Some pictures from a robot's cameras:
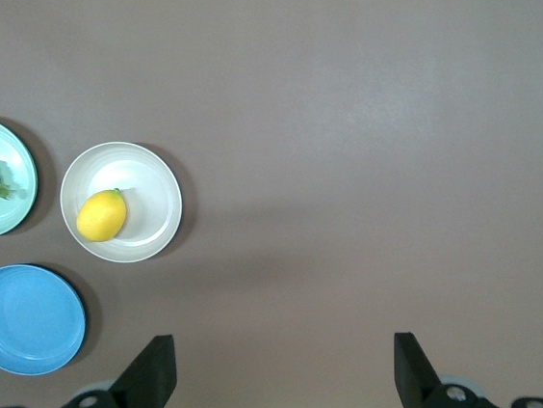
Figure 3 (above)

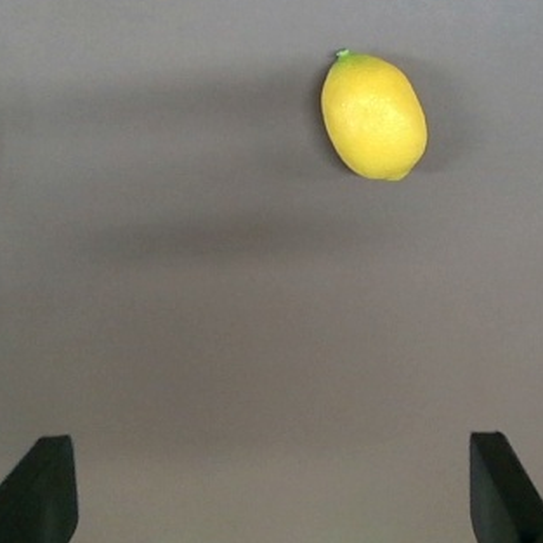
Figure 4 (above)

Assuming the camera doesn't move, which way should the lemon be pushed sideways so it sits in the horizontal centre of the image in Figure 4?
left

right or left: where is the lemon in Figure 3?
left

